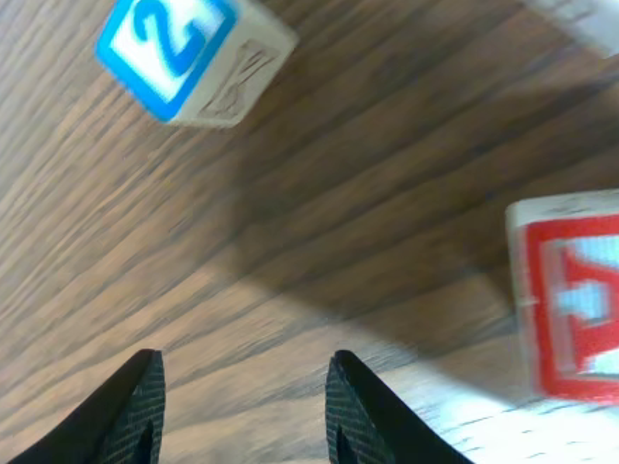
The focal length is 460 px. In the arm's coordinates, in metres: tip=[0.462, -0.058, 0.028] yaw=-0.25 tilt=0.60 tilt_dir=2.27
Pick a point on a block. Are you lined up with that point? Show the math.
Block: pixel (196, 47)
Where the gripper would land if lowered vertically: (301, 320)
Offset right in the image ≈ -0.013 m
Offset up in the image ≈ 0.068 m
Image right, in the arm's axes = (cos(yaw), sin(yaw)) = (cos(-0.25), sin(-0.25)) = (0.969, -0.247)
Image up, in the arm's axes = (-sin(yaw), cos(yaw)) = (0.247, 0.969)
Move = offset right × image right + offset up × image up = -0.013 × (0.969, -0.247) + 0.068 × (0.247, 0.969) = (0.004, 0.069) m
Target = tip + move = (0.462, -0.058) + (0.004, 0.069) = (0.466, 0.011) m
Distance to move = √(0.004² + 0.069²) = 0.069 m
Lined up (within 0.02 m)? 0.069 ≥ 0.02, so no
